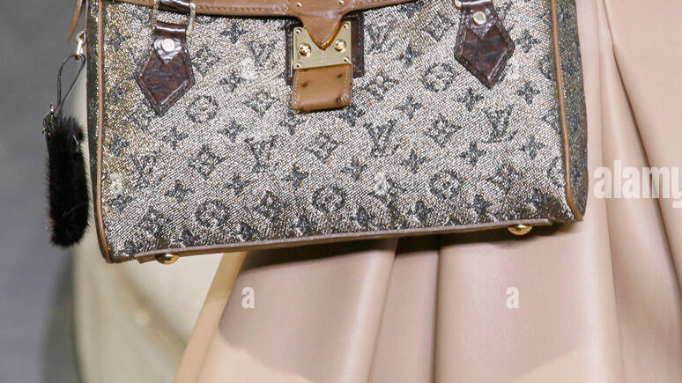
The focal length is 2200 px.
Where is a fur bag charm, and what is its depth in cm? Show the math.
Location: (65, 165)
Opposite edges: (65, 245), (82, 33)
Apparent size = sqrt((82 - 65)^2 + (245 - 33)^2) = 213 px
Real size ≈ 15.7 cm
Distance from the camera = focal length * real size / apparent size = 2200 * 15.7 / 213 = 162.2 cm
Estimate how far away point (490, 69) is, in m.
1.46
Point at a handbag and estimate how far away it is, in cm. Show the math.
Location: (331, 64)
Opposite edges: (52, 108), (577, 42)
Apparent size = sqrt((577 - 52)^2 + (108 - 42)^2) = 529 px
Real size ≈ 35.8 cm
Distance from the camera = focal length * real size / apparent size = 2200 * 35.8 / 529 = 148.9 cm
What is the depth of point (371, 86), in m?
1.48
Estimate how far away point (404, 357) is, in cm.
153.9
